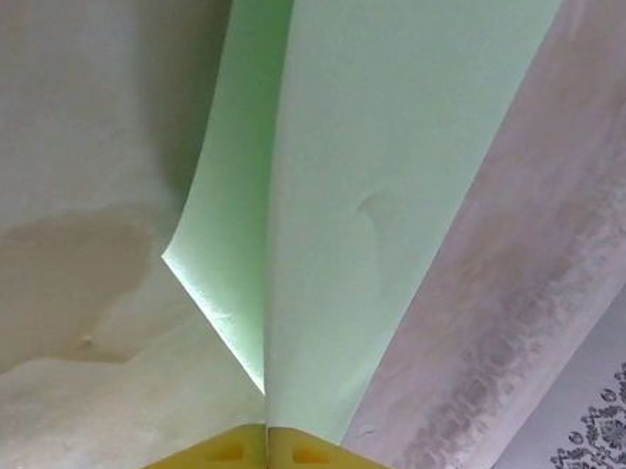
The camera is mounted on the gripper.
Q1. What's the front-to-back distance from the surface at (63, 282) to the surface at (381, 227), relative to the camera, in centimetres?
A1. 5.3 centimeters

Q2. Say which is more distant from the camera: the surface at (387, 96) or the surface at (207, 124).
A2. The surface at (387, 96)

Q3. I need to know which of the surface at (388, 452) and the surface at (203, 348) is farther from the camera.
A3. The surface at (388, 452)

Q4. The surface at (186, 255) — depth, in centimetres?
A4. 8.8 centimeters

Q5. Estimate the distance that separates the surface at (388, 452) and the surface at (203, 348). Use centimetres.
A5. 17.1 centimeters

